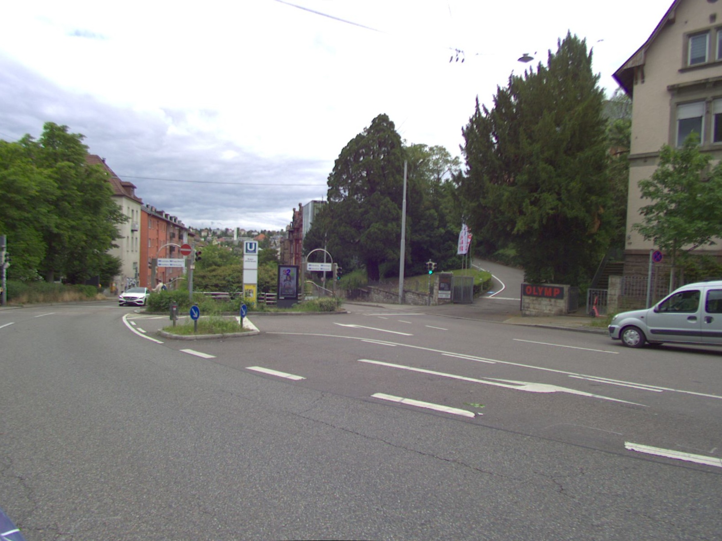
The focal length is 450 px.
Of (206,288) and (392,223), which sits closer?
(206,288)

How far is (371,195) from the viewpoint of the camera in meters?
52.5

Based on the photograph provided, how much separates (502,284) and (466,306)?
35.3 ft

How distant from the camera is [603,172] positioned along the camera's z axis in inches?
891

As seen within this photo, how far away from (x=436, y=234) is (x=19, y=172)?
4171 cm

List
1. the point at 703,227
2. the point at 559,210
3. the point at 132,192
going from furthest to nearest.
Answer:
the point at 132,192 → the point at 559,210 → the point at 703,227

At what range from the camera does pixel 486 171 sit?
77.9ft

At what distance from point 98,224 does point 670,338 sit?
117ft

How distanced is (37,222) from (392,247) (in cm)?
3230

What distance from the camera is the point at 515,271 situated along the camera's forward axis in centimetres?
5087

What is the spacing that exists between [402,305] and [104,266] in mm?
33607

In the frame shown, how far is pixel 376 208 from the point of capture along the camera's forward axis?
161 ft

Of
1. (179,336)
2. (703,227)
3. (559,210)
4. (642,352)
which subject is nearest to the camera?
(642,352)

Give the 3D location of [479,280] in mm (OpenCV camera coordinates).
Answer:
(9818, 839, 38520)

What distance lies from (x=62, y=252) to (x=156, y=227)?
146 ft

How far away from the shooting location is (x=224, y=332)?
12.7 meters

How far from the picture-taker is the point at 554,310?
79.0 ft

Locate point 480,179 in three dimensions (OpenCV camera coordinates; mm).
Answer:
(6085, -4551, 23491)

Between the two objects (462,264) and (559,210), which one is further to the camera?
(462,264)

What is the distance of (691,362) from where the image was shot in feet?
31.6

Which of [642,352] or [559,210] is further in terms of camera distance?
[559,210]

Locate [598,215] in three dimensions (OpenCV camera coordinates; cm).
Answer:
(1100, -250, 2173)

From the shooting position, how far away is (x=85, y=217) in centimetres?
3110
